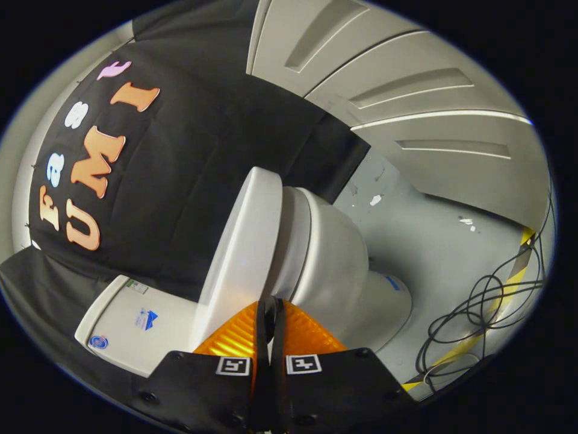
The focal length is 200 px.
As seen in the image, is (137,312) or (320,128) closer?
(137,312)

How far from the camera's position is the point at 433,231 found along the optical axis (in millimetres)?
448

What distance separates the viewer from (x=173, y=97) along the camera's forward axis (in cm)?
70.1

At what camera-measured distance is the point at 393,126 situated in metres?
0.259

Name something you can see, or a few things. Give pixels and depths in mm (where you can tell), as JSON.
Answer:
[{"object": "tank", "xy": [133, 328], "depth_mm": 298}, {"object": "bowl", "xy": [334, 259]}, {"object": "toilet lid", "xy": [244, 252]}, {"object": "grey floor", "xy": [422, 240], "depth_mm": 472}]

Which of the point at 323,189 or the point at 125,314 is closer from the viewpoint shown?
the point at 125,314

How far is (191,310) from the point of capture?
486 millimetres

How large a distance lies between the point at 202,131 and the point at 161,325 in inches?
36.73

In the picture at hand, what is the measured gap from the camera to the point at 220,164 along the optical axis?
2.924ft

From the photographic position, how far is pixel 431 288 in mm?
373

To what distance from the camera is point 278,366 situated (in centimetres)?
6.5

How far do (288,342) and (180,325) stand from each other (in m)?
0.508

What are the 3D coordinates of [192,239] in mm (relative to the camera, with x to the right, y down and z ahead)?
(-528, 135, 983)

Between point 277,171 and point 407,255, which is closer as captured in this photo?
point 407,255

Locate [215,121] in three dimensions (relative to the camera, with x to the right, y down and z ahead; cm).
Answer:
(-34.4, -54.2, 81.1)

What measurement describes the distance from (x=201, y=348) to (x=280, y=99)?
1096 millimetres

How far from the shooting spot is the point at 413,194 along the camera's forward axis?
559mm

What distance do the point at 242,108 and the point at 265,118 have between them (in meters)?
0.132
